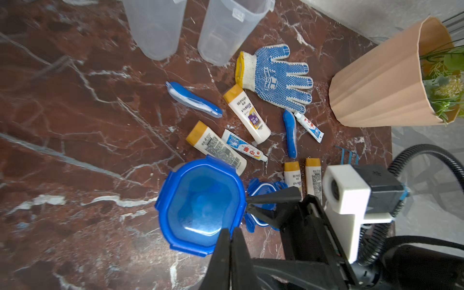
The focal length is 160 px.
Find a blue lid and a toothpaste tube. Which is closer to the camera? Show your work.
Blue lid: pixel (200, 204), depth: about 16.2 cm
Toothpaste tube: pixel (232, 140), depth: about 32.4 cm
Comparison: 16.2 < 32.4
Answer: blue lid
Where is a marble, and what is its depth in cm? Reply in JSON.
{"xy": [95, 128], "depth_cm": 24.5}
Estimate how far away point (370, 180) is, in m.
0.129
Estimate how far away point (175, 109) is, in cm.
29.3
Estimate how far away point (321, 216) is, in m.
0.195
